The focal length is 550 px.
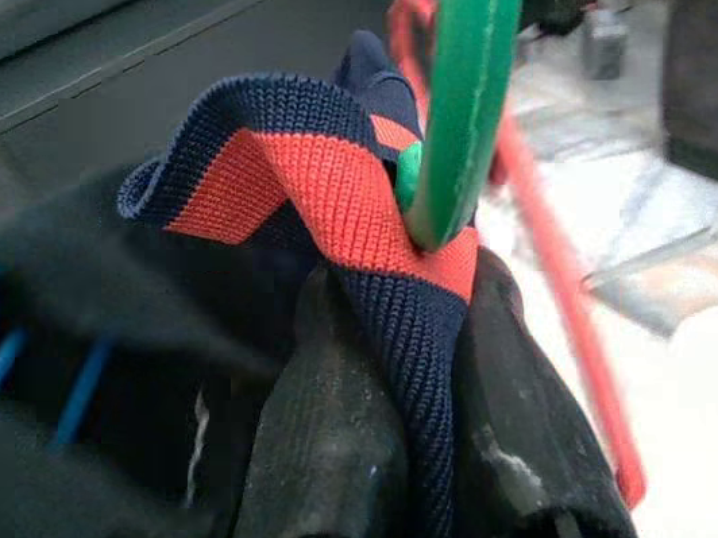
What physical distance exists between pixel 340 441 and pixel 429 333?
0.051 feet

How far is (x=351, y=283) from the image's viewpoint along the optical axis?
0.06 m

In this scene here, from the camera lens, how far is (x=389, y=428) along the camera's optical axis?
2.25 inches

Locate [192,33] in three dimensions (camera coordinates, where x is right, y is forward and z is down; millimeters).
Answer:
(-231, 744, -328)

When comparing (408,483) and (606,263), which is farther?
(606,263)

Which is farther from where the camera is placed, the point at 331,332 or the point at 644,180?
the point at 644,180

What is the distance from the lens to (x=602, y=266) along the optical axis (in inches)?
39.37

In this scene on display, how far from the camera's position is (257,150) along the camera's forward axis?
7.2cm

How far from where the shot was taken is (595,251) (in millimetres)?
1023

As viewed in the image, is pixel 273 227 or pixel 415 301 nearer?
pixel 415 301

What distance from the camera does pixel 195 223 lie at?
78 mm

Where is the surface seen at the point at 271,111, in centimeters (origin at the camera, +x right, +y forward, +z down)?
(-1.0, 6.4, -1.9)

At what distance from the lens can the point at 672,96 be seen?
108.2 cm

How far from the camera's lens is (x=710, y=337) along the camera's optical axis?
2.916ft

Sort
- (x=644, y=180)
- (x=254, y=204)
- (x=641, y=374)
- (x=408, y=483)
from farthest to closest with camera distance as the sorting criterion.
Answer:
(x=644, y=180) > (x=641, y=374) > (x=254, y=204) > (x=408, y=483)

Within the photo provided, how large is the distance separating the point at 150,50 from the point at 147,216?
0.75 m

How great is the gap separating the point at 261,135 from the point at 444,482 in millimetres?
44

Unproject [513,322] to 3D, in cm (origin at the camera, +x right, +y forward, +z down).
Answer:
(1.9, 6.8, 0.7)

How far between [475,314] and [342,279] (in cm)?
1.7

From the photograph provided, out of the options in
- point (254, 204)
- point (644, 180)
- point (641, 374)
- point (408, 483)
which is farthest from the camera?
point (644, 180)

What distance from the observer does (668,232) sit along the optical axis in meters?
1.01

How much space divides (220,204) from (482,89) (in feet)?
0.13
